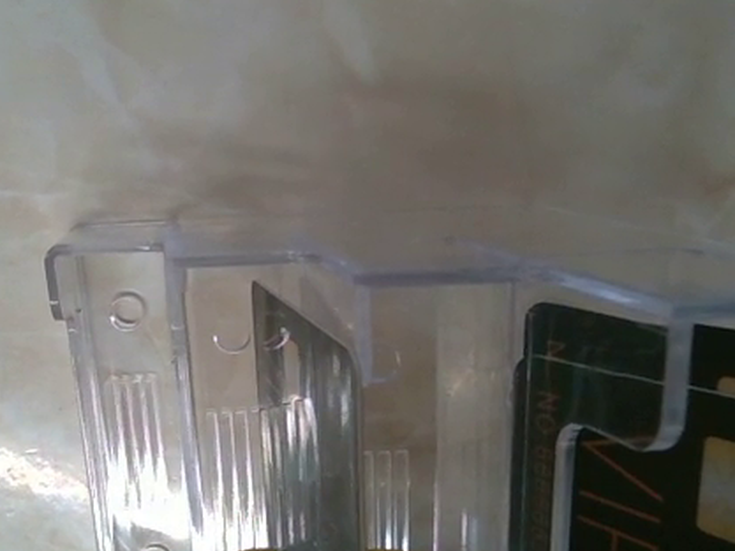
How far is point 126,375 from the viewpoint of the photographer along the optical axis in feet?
0.497

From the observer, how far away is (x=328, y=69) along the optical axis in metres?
0.146

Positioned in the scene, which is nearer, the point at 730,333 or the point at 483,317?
the point at 730,333

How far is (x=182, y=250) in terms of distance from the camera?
0.148 m

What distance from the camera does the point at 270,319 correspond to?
146mm

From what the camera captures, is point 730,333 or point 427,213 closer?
point 730,333

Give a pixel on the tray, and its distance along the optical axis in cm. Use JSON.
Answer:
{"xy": [126, 349], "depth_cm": 15.1}

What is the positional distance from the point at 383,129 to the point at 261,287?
0.042 meters

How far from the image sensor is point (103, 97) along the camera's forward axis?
14.2 centimetres

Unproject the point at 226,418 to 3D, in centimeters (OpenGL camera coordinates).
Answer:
(-3.2, -3.3, -15.5)

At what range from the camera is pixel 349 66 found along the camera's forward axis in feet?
0.481

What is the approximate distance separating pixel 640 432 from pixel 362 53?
0.098m

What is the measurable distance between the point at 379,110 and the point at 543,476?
86 millimetres

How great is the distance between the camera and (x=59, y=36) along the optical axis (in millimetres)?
139

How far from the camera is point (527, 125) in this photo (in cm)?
15.3

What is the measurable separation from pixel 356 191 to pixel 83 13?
0.066 m

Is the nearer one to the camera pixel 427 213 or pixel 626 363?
pixel 626 363

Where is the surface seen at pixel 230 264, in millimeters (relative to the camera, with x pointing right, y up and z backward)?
(-30, 2, -149)
